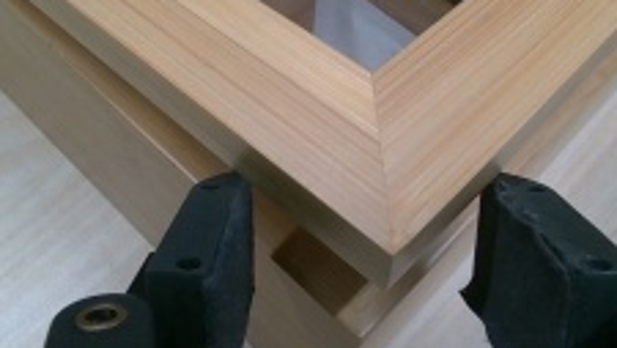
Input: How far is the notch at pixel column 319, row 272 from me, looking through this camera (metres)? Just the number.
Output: 0.095
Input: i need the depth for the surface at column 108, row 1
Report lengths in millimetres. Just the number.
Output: 107
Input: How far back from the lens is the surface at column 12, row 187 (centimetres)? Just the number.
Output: 19.9
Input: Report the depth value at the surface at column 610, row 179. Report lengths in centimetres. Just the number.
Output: 21.8
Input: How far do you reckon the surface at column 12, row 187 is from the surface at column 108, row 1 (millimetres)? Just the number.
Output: 116
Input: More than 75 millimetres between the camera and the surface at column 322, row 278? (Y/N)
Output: Y
